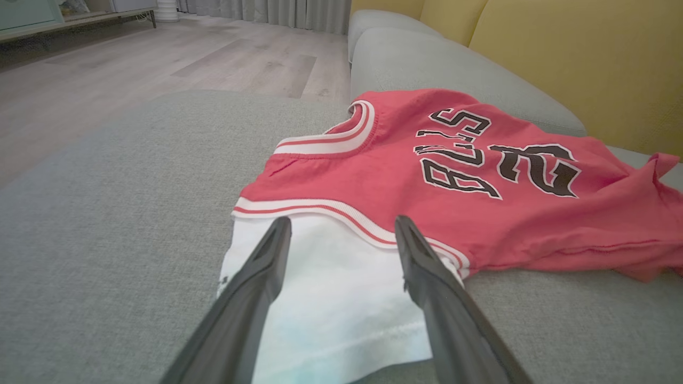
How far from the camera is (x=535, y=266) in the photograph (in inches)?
6.87

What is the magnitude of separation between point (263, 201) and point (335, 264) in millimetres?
70

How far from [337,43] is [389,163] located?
9.642 feet

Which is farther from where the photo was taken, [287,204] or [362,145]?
[362,145]

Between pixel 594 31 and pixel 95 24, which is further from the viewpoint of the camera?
pixel 95 24

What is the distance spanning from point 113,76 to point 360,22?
61.31 inches

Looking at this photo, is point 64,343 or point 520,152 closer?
point 64,343

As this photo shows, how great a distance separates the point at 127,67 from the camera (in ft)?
4.64

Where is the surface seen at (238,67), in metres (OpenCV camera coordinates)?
(-0.667, -0.876, 1.650)

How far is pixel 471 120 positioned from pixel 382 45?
0.82 metres

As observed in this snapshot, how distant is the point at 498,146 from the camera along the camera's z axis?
0.29 meters

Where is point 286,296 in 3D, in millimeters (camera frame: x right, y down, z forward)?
(-30, 50, 140)

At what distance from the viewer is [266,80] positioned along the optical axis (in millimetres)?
1536

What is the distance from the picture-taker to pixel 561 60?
0.79 meters

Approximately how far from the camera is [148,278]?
0.14 m

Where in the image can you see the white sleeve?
(331, 277)

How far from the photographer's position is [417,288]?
0.08 metres

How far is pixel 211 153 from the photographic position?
0.24 m
